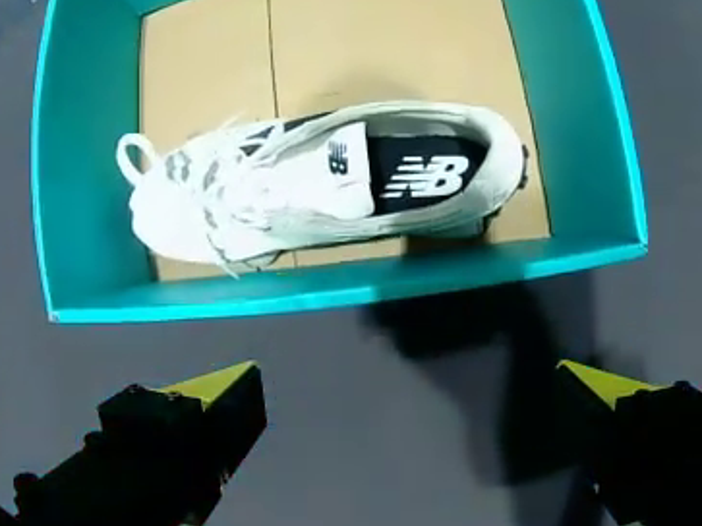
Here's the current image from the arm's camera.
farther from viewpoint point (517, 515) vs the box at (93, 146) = Point (517, 515).
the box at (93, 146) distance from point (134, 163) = 6 centimetres.
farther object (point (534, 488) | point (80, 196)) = Point (534, 488).
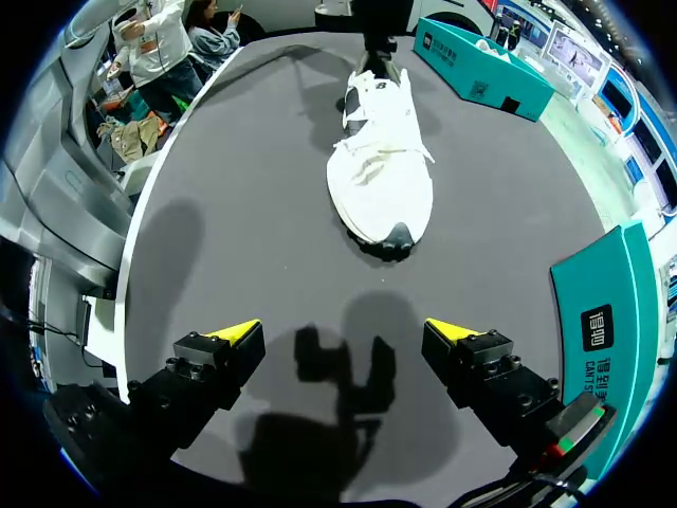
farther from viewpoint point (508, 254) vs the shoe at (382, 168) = Point (508, 254).
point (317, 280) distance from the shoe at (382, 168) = 12 centimetres.
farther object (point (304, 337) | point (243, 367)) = Point (304, 337).
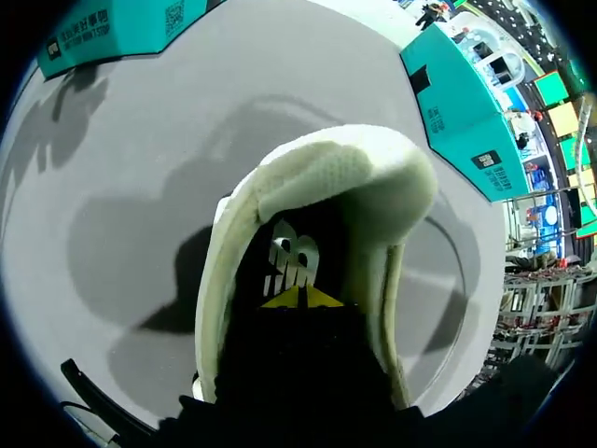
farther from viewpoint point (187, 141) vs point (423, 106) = Point (423, 106).
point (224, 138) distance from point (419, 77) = 37 centimetres.
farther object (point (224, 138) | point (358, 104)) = Point (358, 104).
